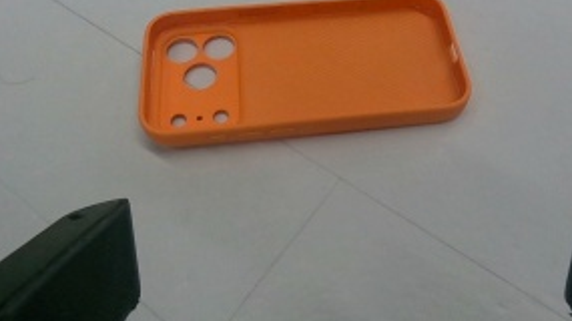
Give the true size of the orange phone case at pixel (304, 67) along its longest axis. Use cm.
Roughly 15.8 cm at its longest.
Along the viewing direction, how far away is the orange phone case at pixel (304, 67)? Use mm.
About 221 mm.
